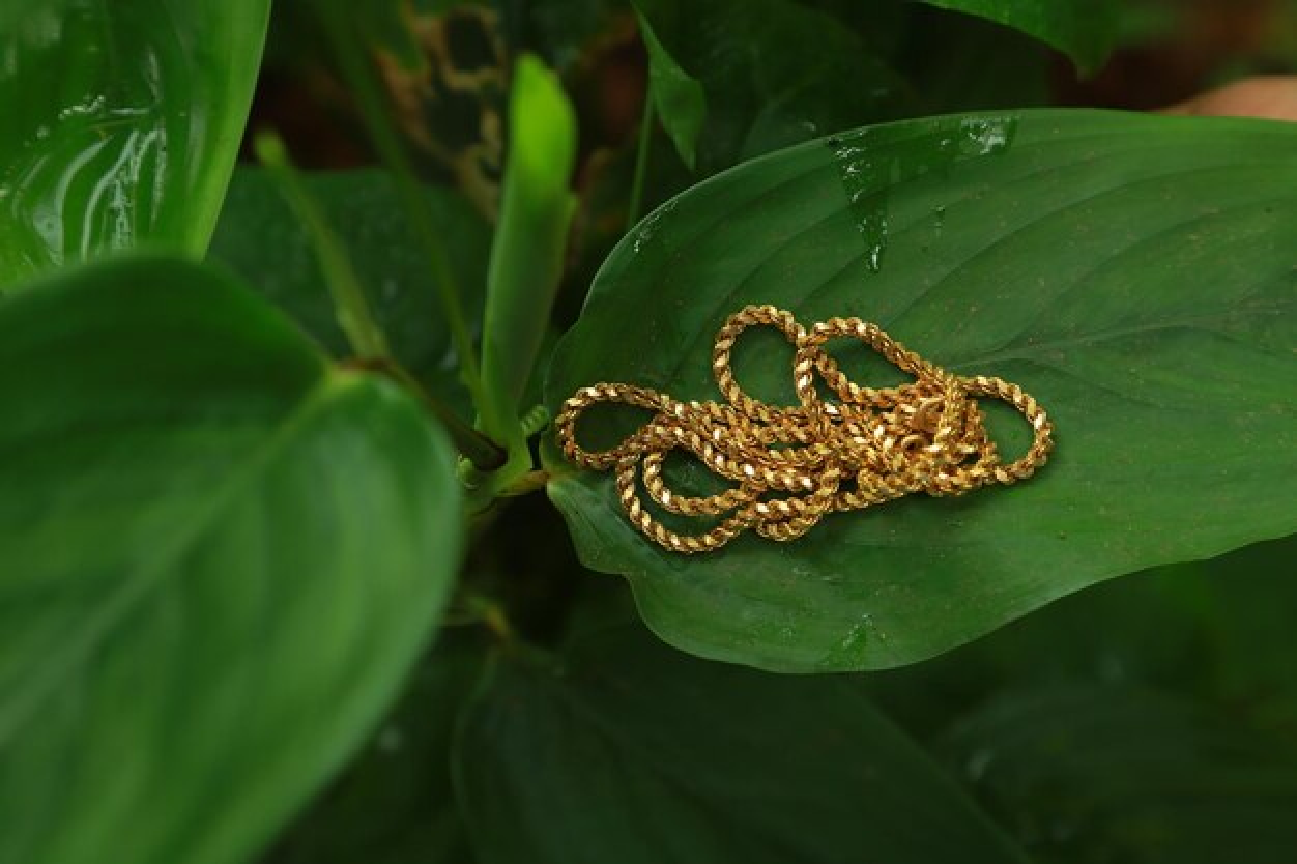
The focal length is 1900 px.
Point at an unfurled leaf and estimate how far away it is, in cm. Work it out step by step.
Position in the image: (527, 243)
Edges: (502, 442), (548, 69)
Span in pixels = √((548 − 502)² + (442 − 69)²) = 376 px
Physical span ≈ 5.4 cm
Distance from the camera = focal length × physical span / span in pixels = 1900 × 5.4 / 376 = 27.3 cm
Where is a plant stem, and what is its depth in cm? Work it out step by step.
Position in the image: (326, 253)
Edges: (266, 133), (380, 359)
Span in pixels = √((380 − 266)² + (359 − 133)²) = 253 px
Physical span ≈ 3.4 cm
Distance from the camera = focal length × physical span / span in pixels = 1900 × 3.4 / 253 = 25.5 cm
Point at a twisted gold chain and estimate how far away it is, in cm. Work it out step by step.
Position in the image: (809, 440)
Edges: (568, 456), (1045, 419)
Span in pixels = √((1045 − 568)² + (456 − 419)²) = 478 px
Physical span ≈ 8.0 cm
Distance from the camera = focal length × physical span / span in pixels = 1900 × 8.0 / 478 = 31.8 cm
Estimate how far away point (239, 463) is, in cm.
24.6
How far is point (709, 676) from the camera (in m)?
0.365
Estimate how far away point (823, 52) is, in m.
0.362
